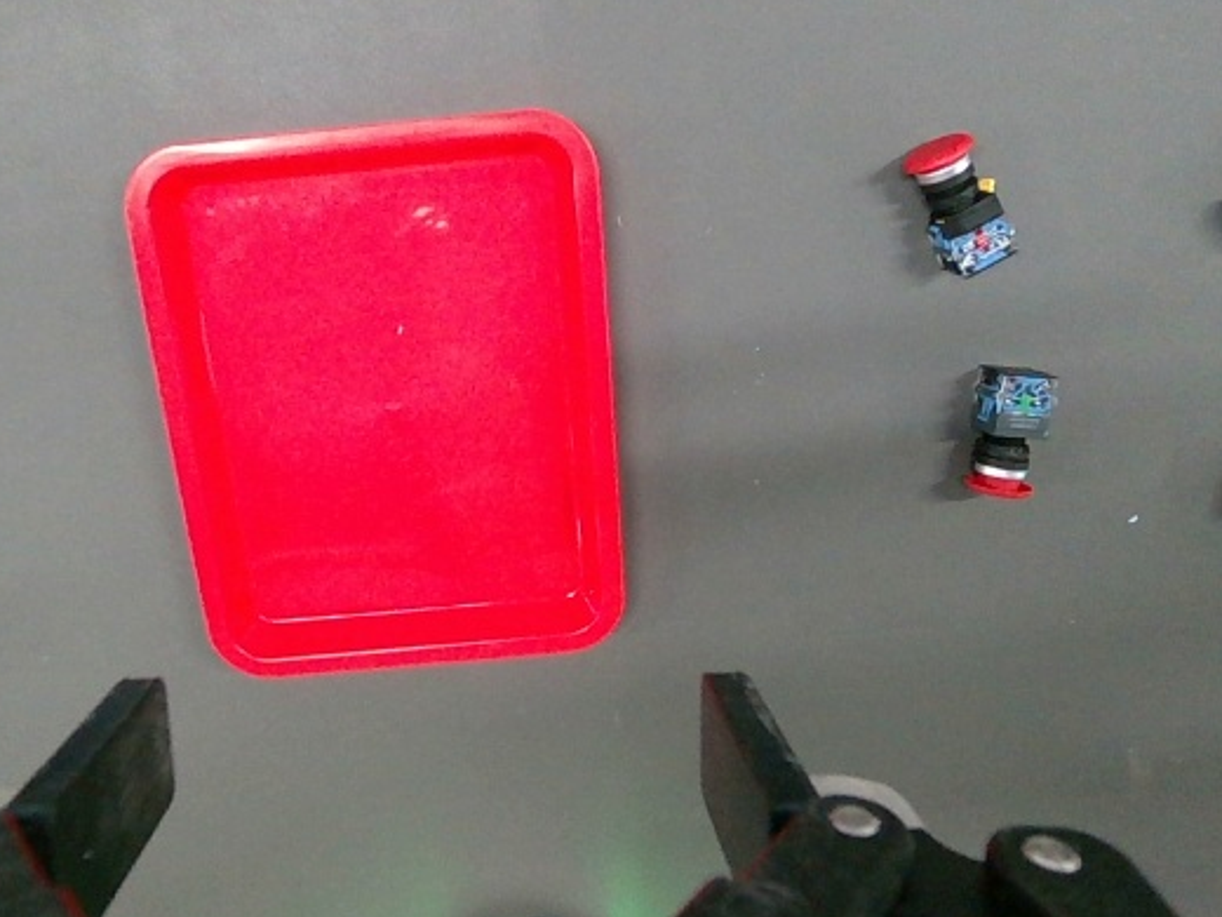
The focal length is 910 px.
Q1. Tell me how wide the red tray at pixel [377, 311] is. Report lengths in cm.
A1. About 26.3 cm.

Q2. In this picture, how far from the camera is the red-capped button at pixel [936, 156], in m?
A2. It's about 0.506 m away.

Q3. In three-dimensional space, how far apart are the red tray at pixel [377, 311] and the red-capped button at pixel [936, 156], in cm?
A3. About 33.0 cm, straight-line.

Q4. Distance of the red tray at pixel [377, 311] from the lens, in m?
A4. It's 0.544 m away.

